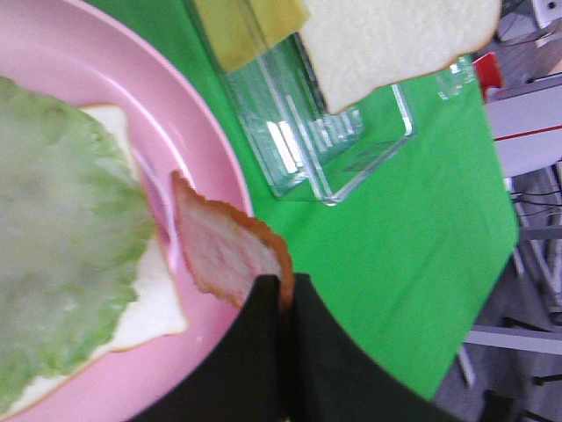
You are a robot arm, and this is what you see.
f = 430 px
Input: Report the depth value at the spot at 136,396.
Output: about 200mm
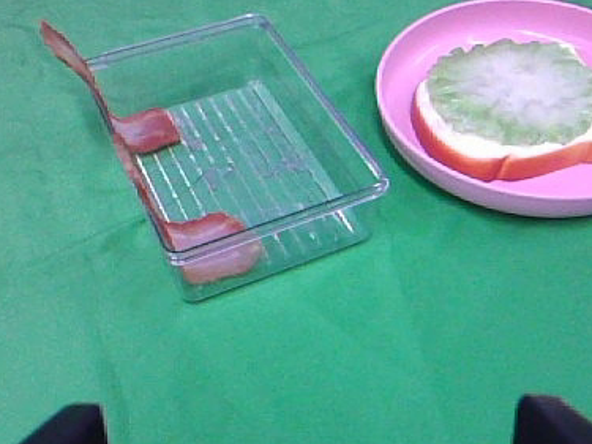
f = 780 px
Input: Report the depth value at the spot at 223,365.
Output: about 414mm
